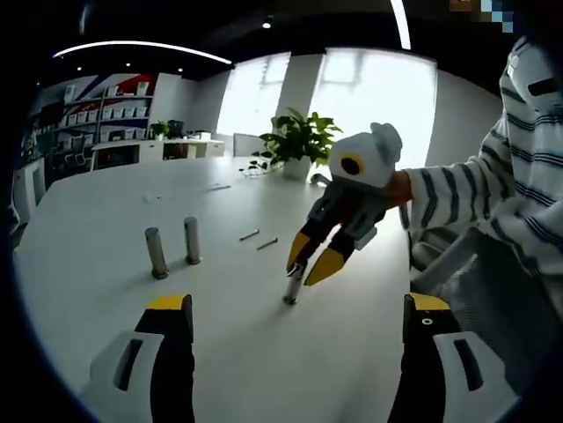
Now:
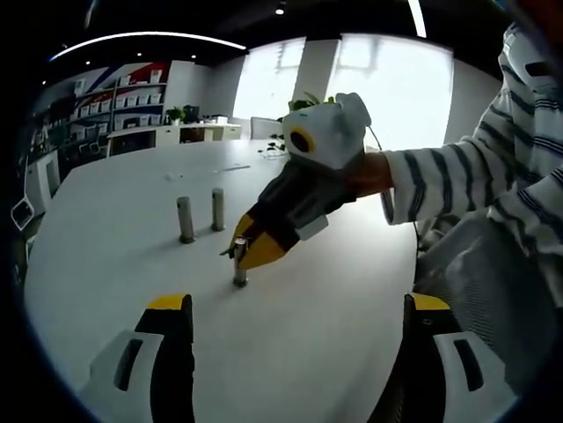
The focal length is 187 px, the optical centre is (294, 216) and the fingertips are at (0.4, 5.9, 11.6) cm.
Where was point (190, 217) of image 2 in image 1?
[160, 251]
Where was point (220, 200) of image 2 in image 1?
[193, 230]
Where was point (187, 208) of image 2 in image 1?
[157, 241]
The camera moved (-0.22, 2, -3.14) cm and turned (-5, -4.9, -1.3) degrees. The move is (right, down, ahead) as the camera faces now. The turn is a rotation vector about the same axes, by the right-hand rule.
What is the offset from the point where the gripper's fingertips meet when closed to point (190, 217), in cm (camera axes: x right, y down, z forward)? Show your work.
In image 1: (160, 251)
Lens distortion: too large to triangulate
Depth by eye ~ 23.1 cm
Right of the camera ~ -14.5 cm
Down from the camera ~ 0.2 cm
Offset = (right, down, depth) - fingertips = (-14.5, 0.2, 23.1) - (0.4, 5.9, 11.6) = (-14.9, -5.7, 11.5) cm
Is that point where the fingertips would close? no
